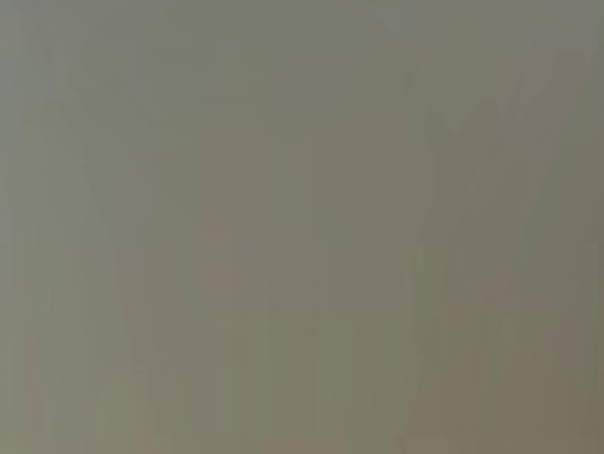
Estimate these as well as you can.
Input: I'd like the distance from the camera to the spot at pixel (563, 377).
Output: Close to 24.0 inches.
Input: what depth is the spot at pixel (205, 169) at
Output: Approximately 24.0 inches.
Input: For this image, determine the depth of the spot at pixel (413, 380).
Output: It's 24.3 inches away.
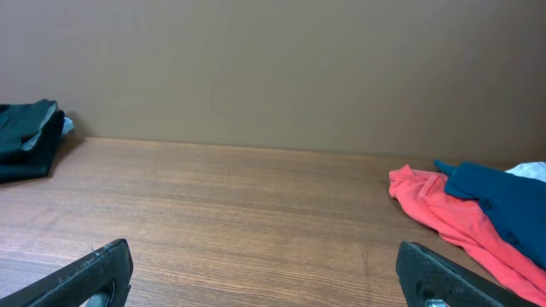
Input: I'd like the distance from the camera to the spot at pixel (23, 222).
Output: Close to 15.9 inches.
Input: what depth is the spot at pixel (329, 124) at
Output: Approximately 23.5 inches.
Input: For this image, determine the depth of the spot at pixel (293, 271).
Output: It's 12.8 inches away.
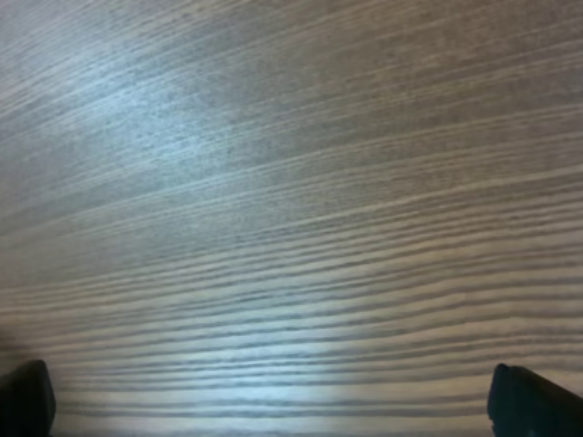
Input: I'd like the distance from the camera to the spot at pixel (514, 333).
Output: Close to 9.2 inches.
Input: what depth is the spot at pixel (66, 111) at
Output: Approximately 11.5 inches.
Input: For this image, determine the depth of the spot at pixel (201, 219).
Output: It's 11.0 inches away.
